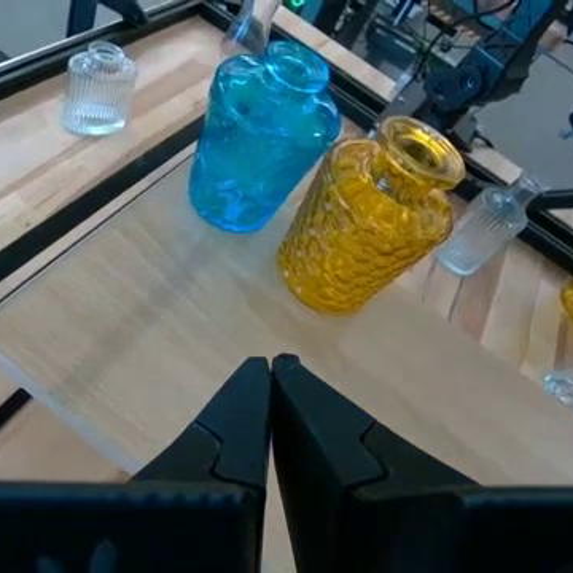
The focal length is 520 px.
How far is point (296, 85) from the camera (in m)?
0.248
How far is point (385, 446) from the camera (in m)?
0.067
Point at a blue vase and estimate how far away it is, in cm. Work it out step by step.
Location: (272, 128)
Opposite edges: (247, 231), (291, 42)
Span in pixels = √((291 − 247)² + (231 − 42)²) = 194 px
Real span ≈ 10.2 cm
Distance from the camera = focal length × real span / span in pixels = 520 × 10.2 / 194 = 27.3 cm
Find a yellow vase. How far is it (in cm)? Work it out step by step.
Location: (374, 217)
Opposite edges: (284, 276), (450, 144)
Span in pixels = √((450 − 284)² + (276 − 144)²) = 212 px
Real span ≈ 10.8 cm
Distance from the camera = focal length × real span / span in pixels = 520 × 10.8 / 212 = 26.5 cm
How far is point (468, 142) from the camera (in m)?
0.728
